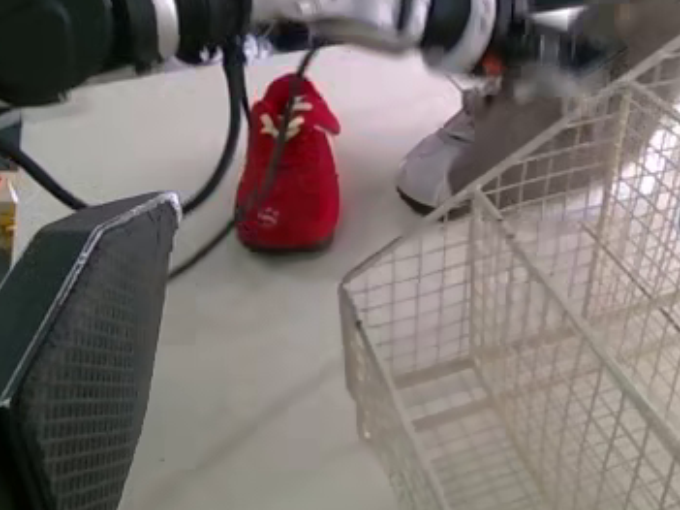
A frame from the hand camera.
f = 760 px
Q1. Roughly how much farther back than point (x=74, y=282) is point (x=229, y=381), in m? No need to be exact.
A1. 0.37

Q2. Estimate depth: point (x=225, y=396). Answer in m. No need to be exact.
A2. 0.43

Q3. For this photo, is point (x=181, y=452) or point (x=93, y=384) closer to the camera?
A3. point (x=93, y=384)

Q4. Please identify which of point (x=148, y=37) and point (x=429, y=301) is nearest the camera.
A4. point (x=148, y=37)

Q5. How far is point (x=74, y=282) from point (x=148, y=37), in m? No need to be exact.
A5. 0.27

